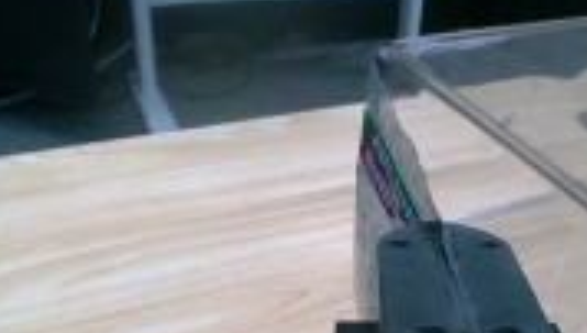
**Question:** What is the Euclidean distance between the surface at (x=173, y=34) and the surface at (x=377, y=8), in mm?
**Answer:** 593 mm

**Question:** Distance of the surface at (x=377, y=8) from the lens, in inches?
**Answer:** 84.9 in

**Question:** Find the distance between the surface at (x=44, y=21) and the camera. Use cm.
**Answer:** 152.3 cm

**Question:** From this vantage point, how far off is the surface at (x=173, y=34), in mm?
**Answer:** 2070 mm

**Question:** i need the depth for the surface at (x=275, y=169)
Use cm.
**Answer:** 43.4 cm

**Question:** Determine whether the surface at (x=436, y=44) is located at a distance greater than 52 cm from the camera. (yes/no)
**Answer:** No

